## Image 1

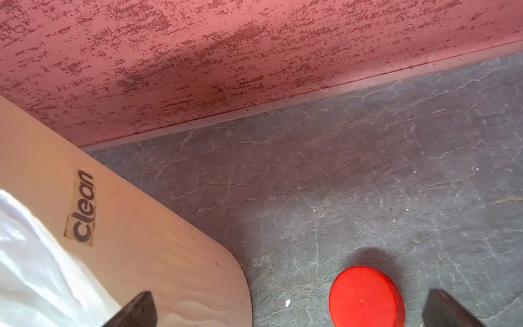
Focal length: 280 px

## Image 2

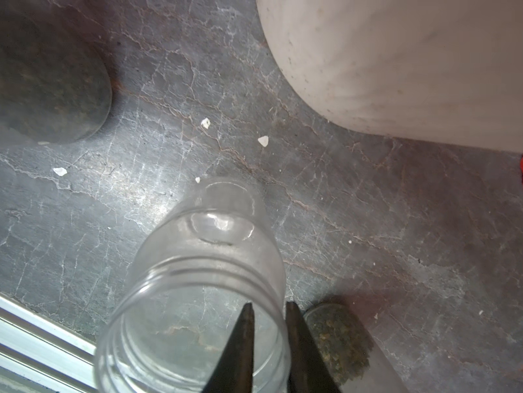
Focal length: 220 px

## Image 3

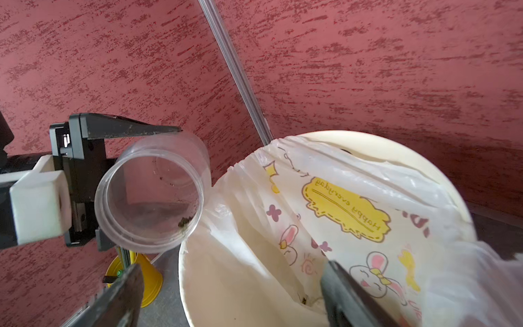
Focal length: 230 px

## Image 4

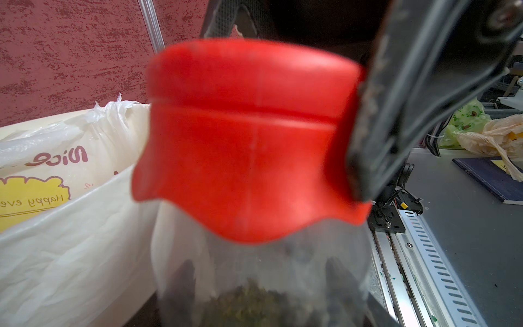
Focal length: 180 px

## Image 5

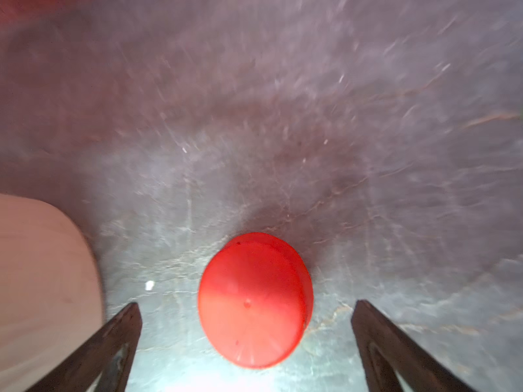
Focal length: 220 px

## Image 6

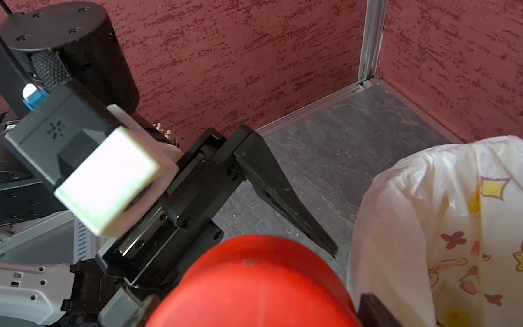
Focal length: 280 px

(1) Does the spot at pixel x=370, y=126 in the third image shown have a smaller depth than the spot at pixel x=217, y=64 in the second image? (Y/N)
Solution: N
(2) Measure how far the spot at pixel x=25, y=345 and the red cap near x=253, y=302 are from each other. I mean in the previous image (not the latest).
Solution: around 5.2 inches
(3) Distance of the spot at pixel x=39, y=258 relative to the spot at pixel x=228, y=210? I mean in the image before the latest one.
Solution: around 5.3 inches
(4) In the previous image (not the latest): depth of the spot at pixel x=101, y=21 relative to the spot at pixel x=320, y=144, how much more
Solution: around 2.2 inches
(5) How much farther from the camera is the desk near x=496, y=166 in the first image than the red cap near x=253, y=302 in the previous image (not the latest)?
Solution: 6.1 inches
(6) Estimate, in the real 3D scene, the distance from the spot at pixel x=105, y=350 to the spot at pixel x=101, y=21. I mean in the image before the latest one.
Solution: around 11.4 inches
